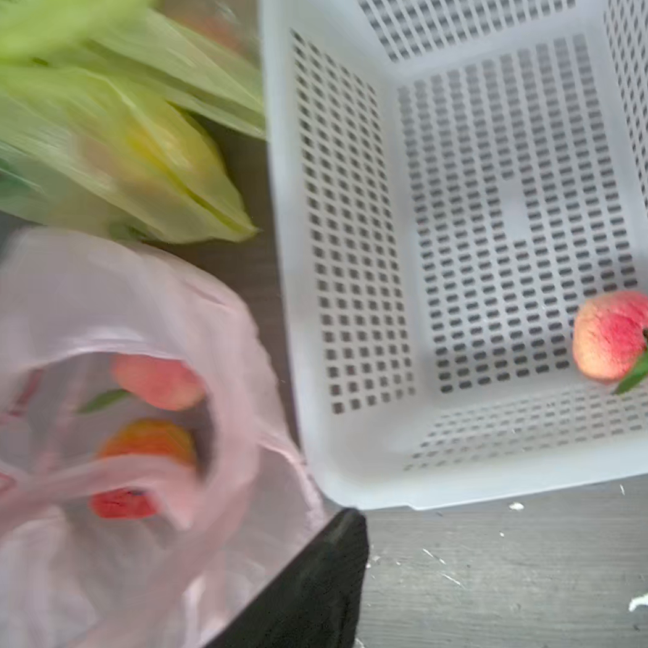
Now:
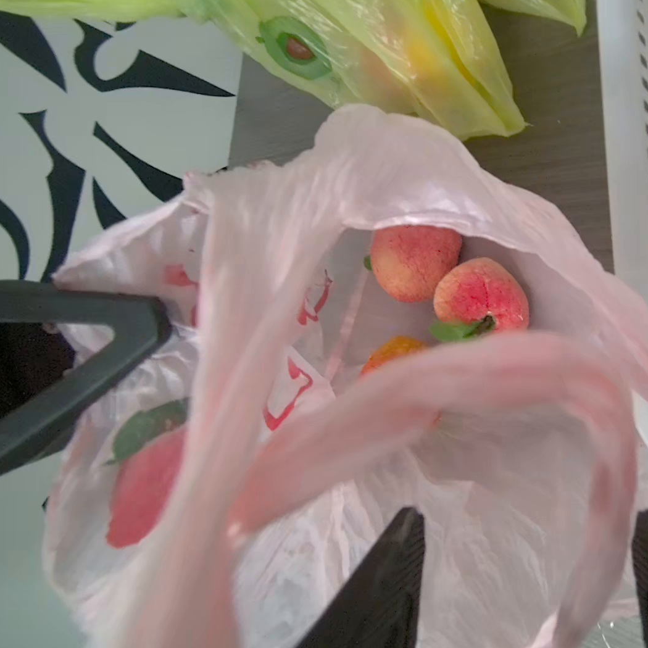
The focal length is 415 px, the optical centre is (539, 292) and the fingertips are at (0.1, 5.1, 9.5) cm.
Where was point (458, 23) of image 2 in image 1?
[171, 154]
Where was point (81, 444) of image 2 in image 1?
out of view
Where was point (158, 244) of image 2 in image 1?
out of view
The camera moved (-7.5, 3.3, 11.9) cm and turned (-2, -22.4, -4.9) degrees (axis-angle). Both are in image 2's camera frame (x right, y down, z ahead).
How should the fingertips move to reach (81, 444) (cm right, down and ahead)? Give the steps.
Match in image 1: out of view, so can't triangulate
Depth by eye ≈ 14.5 cm
Right of the camera ≈ -16.1 cm
Down from the camera ≈ 5.0 cm
Offset = (right, down, depth) − fingertips = (-16.1, 5.0, 14.5) − (0.1, 5.1, 9.5) = (-16.2, -0.1, 5.0) cm
Between the fingers? no
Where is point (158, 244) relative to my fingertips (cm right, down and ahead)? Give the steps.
Match in image 1: out of view, so can't triangulate
Depth by eye ≈ 15.4 cm
Right of the camera = (x − centre x) × depth ÷ focal length = (158 − 539) × 15.4 ÷ 415 = -14.1 cm
Down from the camera = (y − centre y) × depth ÷ focal length = (244 − 292) × 15.4 ÷ 415 = -1.8 cm
Offset = (right, down, depth) − fingertips = (-14.1, -1.8, 15.4) − (0.1, 5.1, 9.5) = (-14.2, -6.9, 5.9) cm
Between the fingers? no
